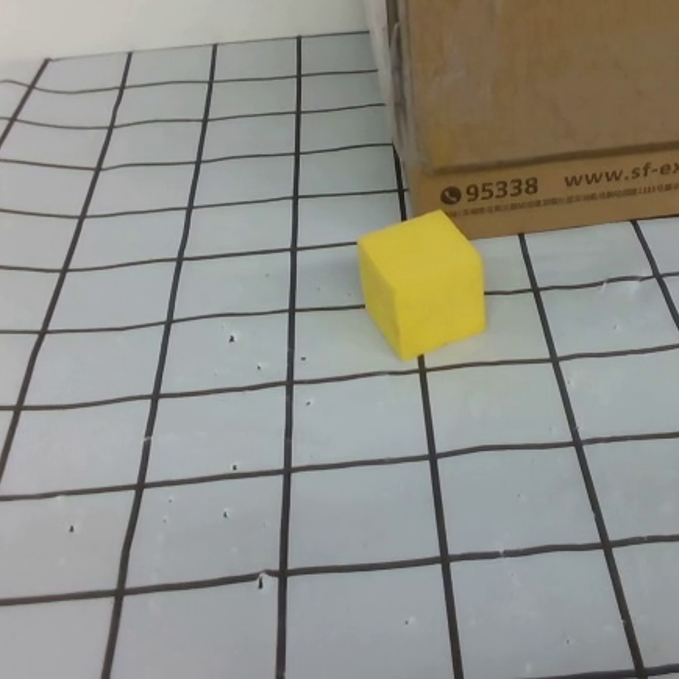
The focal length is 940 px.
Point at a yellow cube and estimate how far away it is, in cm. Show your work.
Location: (420, 269)
Opposite edges: (404, 224), (444, 343)
Apparent size = sqrt((444 - 404)^2 + (343 - 224)^2) = 126 px
Physical size ≈ 4.8 cm
Depth = focal length * physical size / apparent size = 940 * 4.8 / 126 = 35.8 cm
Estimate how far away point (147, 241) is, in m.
0.43
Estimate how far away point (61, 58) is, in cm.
57.2
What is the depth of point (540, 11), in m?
0.33
